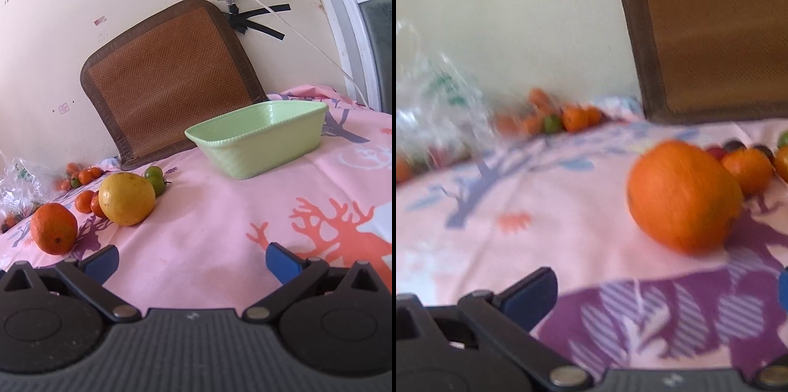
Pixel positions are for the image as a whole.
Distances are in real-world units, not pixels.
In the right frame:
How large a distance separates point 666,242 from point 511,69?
46.8 cm

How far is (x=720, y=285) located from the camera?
180mm

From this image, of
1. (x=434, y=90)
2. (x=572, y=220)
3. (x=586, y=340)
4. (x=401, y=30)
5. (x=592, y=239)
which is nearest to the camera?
(x=586, y=340)

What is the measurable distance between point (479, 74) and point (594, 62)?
0.666 feet

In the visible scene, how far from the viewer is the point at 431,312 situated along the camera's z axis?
0.09 m

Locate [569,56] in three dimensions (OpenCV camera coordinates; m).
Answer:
(-0.043, -0.220, 0.533)

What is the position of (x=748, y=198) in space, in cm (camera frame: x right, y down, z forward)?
(11.8, 0.2, 24.9)

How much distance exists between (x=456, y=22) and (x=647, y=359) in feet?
1.94

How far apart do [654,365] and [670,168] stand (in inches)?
4.02

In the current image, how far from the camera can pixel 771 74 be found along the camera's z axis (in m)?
0.47

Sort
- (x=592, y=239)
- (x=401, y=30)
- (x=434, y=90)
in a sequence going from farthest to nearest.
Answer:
(x=434, y=90), (x=401, y=30), (x=592, y=239)

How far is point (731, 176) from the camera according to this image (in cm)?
18.9

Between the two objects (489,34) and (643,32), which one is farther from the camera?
(489,34)

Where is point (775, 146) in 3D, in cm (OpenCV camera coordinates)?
(19.0, -5.3, 33.2)

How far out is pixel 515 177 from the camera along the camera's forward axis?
1.202 ft

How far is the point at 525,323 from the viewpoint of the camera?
0.12m

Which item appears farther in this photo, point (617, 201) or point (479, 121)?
point (479, 121)

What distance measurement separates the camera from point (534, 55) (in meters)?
0.54

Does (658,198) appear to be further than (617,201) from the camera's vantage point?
No

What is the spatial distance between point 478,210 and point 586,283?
156mm

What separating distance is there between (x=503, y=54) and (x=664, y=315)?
0.51 metres

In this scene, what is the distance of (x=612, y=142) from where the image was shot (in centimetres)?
43.0

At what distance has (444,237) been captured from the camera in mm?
284
